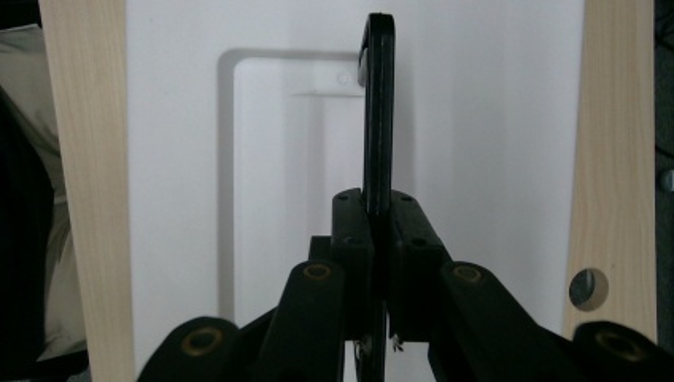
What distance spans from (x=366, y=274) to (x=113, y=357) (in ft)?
1.16

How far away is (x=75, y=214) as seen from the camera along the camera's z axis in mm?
309

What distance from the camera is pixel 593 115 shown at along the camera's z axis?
0.37m

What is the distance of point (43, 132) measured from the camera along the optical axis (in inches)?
14.87

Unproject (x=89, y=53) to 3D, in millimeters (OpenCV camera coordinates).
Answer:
(-217, -121, 302)

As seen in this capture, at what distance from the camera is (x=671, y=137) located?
1.01 meters

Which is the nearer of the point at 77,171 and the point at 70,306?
the point at 77,171

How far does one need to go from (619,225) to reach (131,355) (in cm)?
52.6

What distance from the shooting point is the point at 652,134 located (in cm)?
37.9

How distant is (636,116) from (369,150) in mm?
432

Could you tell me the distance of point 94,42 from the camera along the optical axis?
0.30 metres

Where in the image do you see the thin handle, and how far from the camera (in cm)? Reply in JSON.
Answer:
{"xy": [379, 112], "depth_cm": 9.0}

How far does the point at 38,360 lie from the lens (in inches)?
16.53

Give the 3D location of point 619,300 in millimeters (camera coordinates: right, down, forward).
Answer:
(321, 124, 389)

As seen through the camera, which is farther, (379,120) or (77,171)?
(77,171)

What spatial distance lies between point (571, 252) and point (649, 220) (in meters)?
0.10

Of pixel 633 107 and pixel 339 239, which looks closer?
pixel 339 239

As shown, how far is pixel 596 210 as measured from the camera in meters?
0.38
